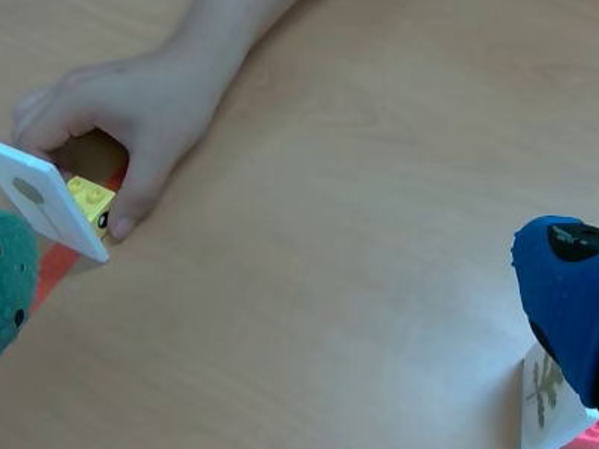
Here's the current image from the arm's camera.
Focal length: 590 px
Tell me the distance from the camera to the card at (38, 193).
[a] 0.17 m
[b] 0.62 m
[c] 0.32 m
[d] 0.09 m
[c]
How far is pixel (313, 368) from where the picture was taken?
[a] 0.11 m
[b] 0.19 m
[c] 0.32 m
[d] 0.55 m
[c]
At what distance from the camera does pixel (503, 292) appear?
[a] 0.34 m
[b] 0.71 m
[a]
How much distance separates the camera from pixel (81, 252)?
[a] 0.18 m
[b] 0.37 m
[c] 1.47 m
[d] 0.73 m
[b]
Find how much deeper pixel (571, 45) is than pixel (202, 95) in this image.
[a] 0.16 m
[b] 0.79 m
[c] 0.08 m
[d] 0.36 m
[c]
